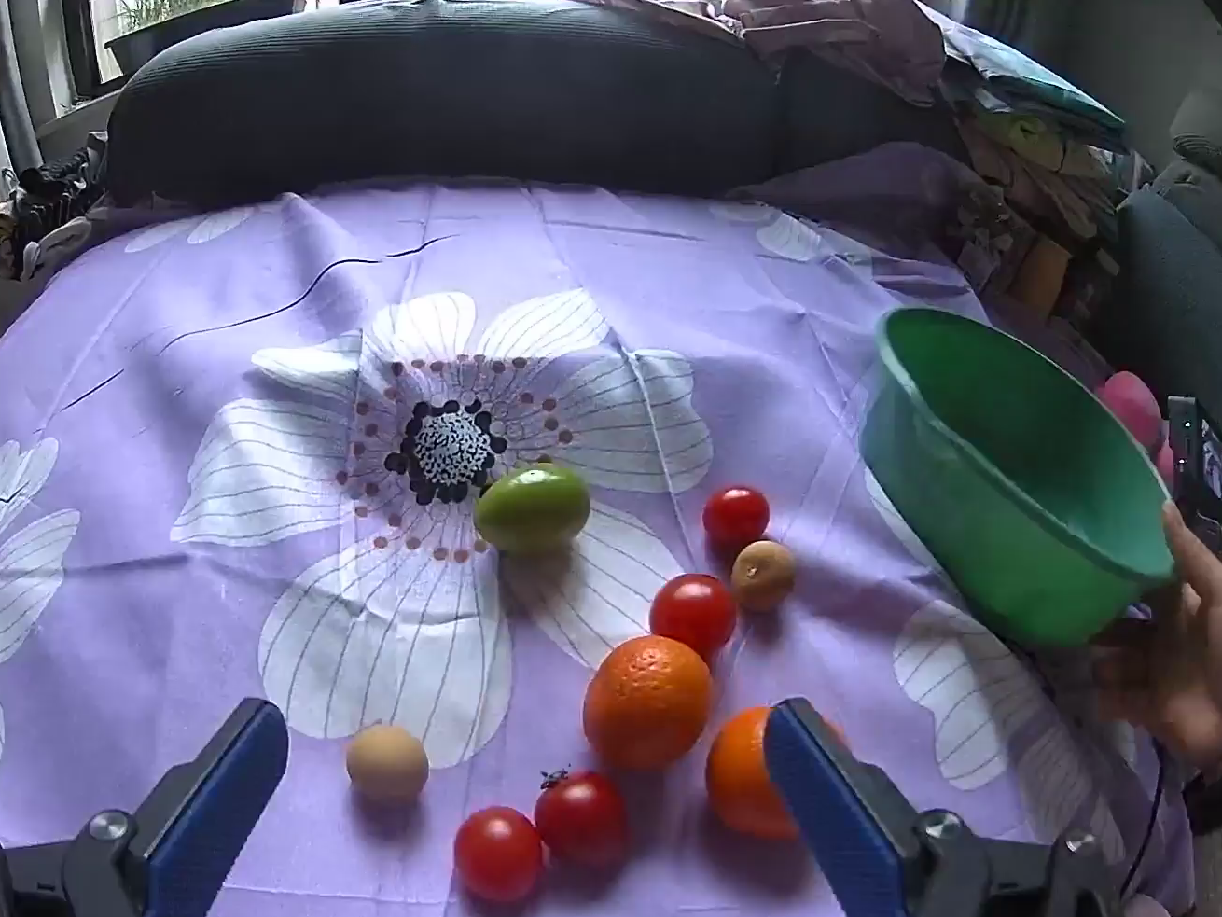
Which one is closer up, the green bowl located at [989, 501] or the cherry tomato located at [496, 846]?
cherry tomato
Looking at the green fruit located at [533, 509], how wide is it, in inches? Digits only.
1.7
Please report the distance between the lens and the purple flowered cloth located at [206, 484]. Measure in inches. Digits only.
7.9
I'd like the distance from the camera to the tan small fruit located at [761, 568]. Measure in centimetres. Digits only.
20.6
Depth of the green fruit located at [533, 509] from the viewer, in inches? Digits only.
8.4
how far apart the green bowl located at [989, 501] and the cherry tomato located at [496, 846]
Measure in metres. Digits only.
0.200
